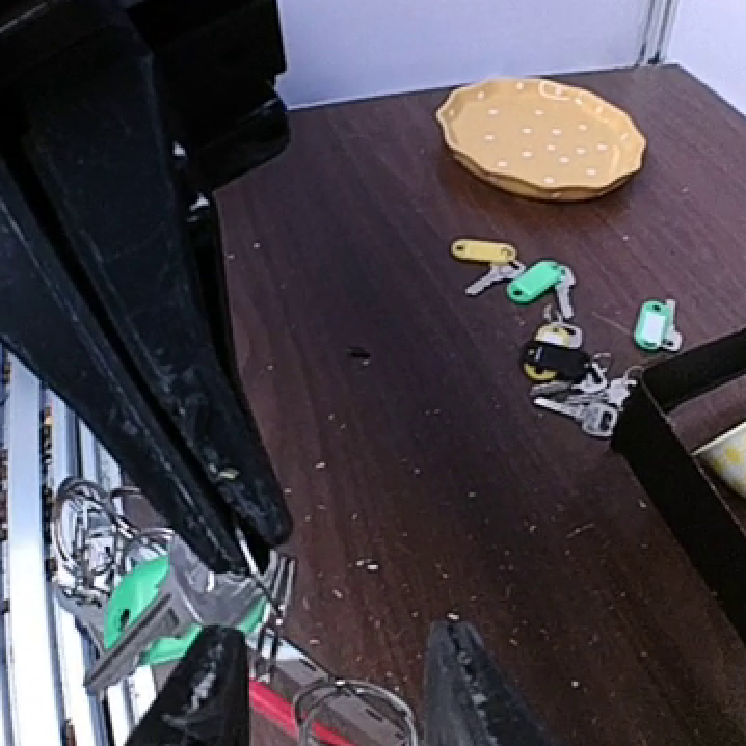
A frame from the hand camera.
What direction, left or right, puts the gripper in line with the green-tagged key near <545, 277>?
Right

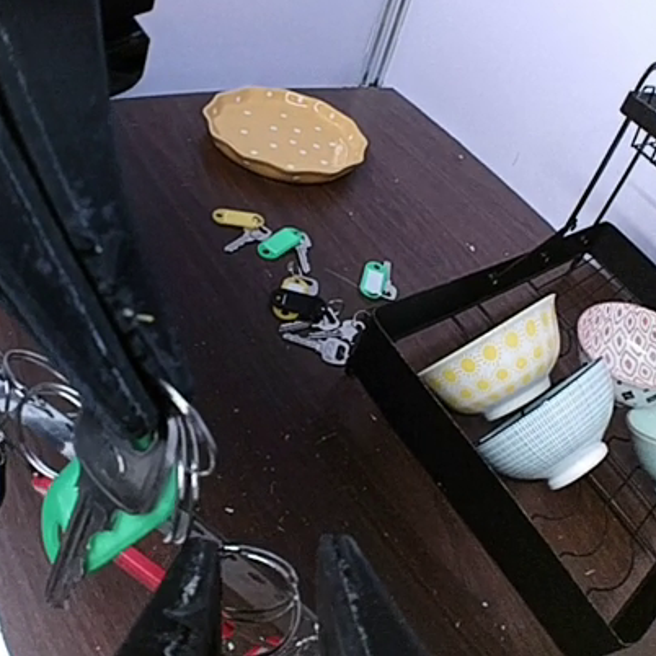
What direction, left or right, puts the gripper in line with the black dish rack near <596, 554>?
Right

